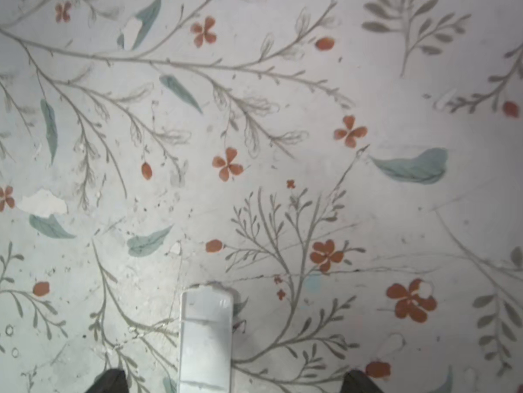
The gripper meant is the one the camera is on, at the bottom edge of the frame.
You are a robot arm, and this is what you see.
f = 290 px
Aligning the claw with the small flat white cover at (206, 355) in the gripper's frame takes 1.2 cm left and 2.3 cm down.
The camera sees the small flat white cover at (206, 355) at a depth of 13.2 cm.
